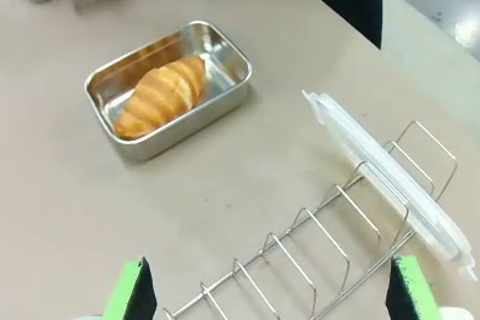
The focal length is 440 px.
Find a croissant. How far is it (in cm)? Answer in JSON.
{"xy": [171, 89], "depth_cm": 51.9}
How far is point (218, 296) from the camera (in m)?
0.424
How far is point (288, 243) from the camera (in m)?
0.453
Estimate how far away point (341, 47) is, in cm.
60.5
